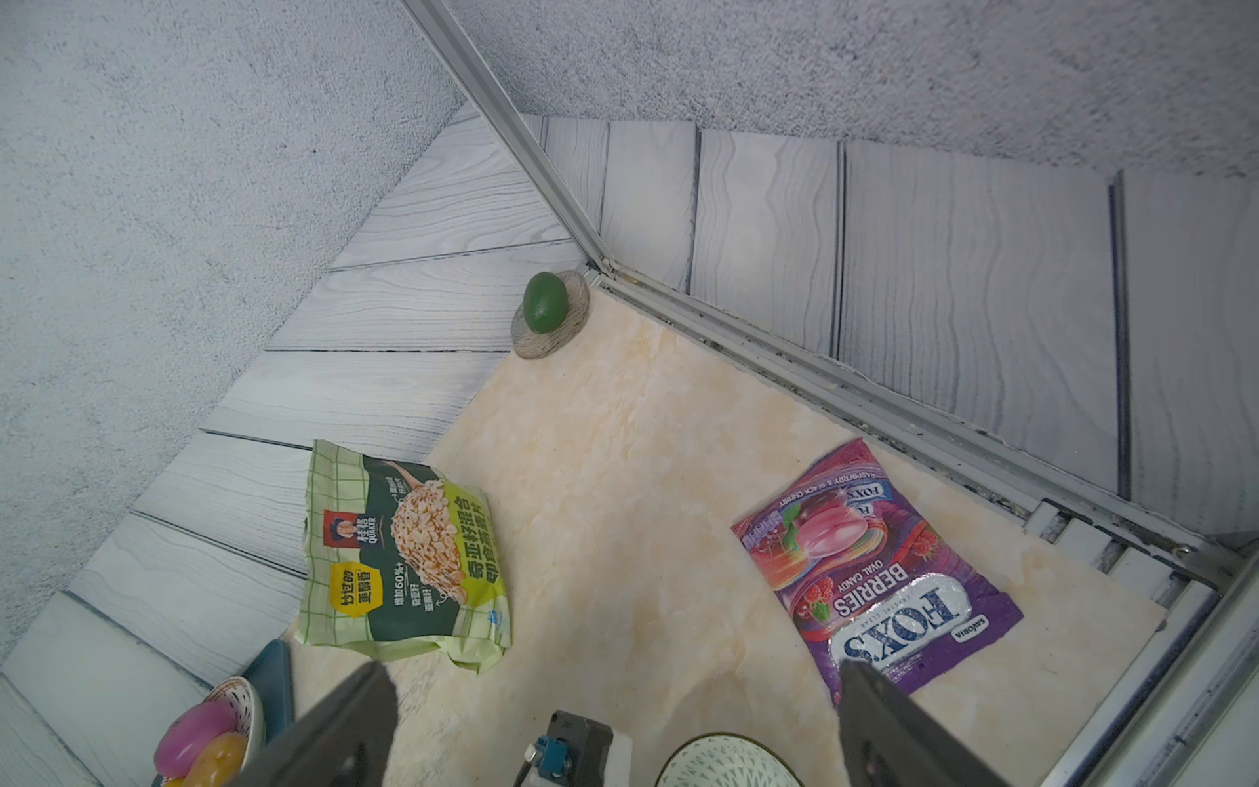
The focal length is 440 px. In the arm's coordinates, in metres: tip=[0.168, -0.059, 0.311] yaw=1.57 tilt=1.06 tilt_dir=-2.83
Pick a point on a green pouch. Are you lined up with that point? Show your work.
Green pouch: at (402, 551)
Going straight down, the gripper lands at: (822, 682)
Offset right in the picture ≈ -0.336 m
Offset up in the picture ≈ 0.097 m
Picture right, in the arm's axes = (cos(yaw), sin(yaw)) = (cos(1.57), sin(1.57)) = (0.001, 1.000)
Picture up, in the arm's axes = (-sin(yaw), cos(yaw)) = (-1.000, 0.001)
Move = offset right × picture right + offset up × picture up = -0.336 × (0.001, 1.000) + 0.097 × (-1.000, 0.001) = (-0.097, -0.336) m
Goal = tip + move = (0.168, -0.059) + (-0.097, -0.336) = (0.071, -0.395) m
Distance to move = √((-0.097)² + (-0.336)²) = 0.350 m
Lined up (within 0.02 m)? 0.350 ≥ 0.02, so no
